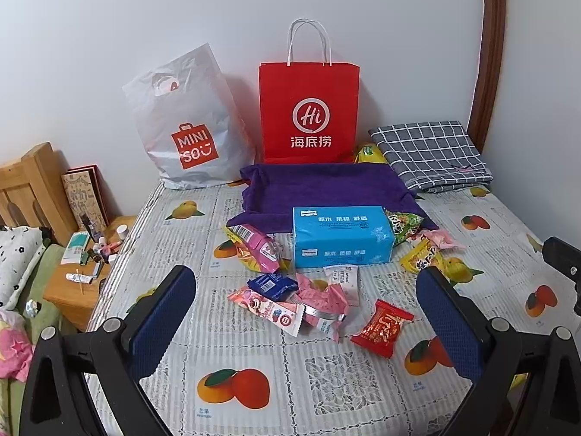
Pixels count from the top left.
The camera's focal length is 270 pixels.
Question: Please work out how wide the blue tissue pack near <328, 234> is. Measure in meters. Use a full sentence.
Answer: Width-wise, the blue tissue pack near <328, 234> comes in at 0.093 m.

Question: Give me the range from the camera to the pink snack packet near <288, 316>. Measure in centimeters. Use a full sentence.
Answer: Seen from the camera, the pink snack packet near <288, 316> lies at a depth of 28.7 cm.

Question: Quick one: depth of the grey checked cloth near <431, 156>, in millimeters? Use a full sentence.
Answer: In this image, the depth of the grey checked cloth near <431, 156> is roughly 669 mm.

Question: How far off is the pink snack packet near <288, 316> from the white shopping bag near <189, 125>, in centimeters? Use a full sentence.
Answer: As the crow flies, the white shopping bag near <189, 125> to the pink snack packet near <288, 316> is 42.7 cm.

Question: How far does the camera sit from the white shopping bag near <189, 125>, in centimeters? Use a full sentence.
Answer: From the lens, the white shopping bag near <189, 125> is about 51.2 cm away.

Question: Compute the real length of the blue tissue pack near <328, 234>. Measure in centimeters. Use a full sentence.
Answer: The overall length of the blue tissue pack near <328, 234> works out to 15.1 cm.

